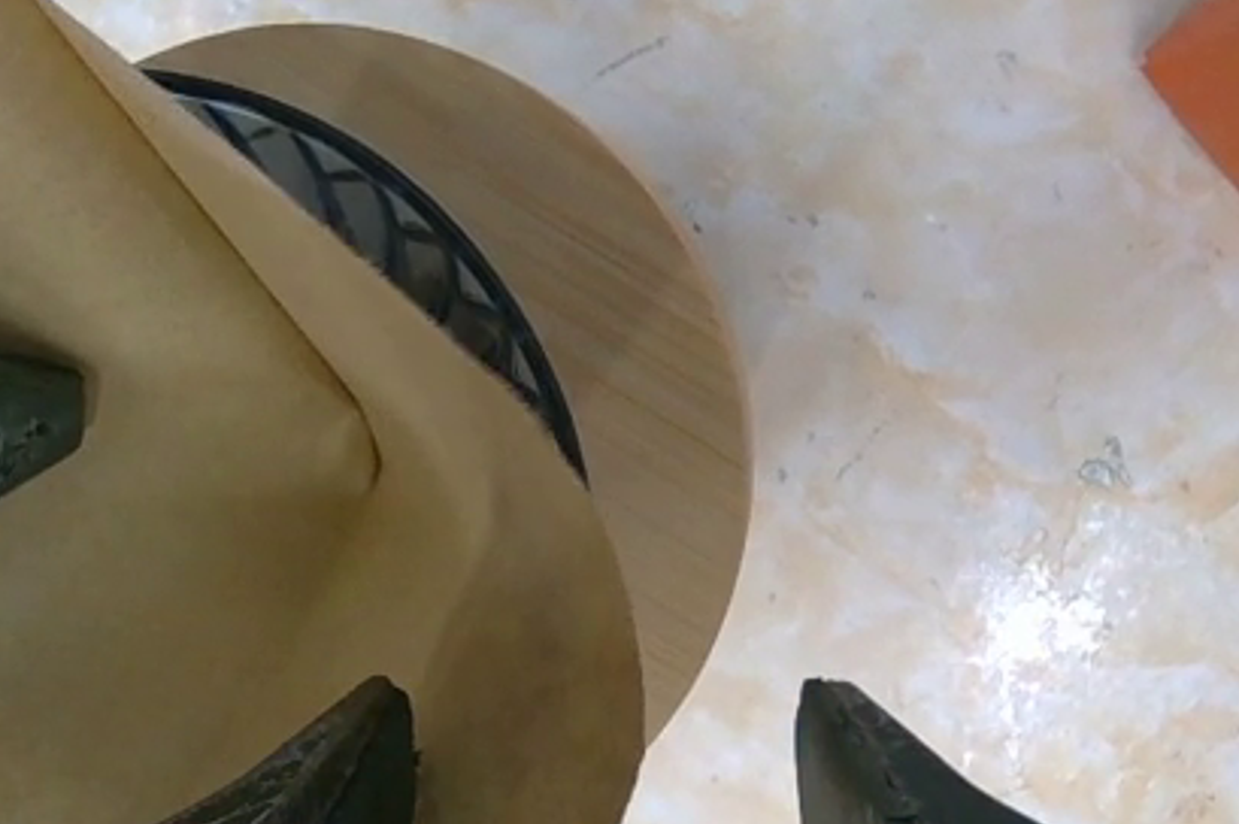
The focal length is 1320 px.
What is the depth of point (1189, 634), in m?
0.314
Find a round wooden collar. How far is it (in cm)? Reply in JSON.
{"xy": [568, 225], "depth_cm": 17.1}
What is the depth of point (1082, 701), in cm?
32.0
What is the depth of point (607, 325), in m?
0.173
